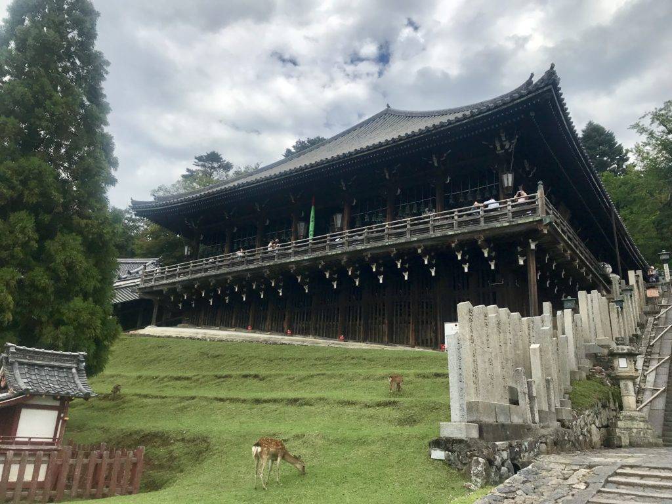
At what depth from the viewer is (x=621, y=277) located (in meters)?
29.2

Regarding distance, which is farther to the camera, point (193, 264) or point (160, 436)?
point (193, 264)

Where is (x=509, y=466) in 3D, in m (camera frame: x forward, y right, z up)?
(6.68, 2.41, -2.98)

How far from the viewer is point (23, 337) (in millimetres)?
11359

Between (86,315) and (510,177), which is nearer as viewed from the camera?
(86,315)

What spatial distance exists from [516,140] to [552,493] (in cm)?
1444

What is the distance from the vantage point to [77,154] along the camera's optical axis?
12930mm

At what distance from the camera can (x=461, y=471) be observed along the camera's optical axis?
6.38 meters

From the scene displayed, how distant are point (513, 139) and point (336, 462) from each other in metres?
14.1

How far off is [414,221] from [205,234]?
15319 mm

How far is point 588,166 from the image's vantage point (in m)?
20.1

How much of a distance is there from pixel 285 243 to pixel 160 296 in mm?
8955

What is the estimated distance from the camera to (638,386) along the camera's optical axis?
43.0ft

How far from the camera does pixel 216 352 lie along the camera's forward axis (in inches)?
740

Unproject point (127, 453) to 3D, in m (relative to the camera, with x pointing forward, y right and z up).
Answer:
(8.15, -3.53, -3.41)

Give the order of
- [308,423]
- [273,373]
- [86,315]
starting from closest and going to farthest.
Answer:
1. [308,423]
2. [86,315]
3. [273,373]

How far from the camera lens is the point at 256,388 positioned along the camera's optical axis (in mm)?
13148

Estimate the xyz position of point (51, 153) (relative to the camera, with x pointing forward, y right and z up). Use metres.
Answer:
(12.62, -7.47, 2.58)

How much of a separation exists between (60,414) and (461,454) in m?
6.98

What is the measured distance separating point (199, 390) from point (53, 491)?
6469 mm

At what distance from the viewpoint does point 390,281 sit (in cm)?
1997

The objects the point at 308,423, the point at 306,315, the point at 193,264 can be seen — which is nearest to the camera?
the point at 308,423

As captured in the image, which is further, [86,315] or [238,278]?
[238,278]
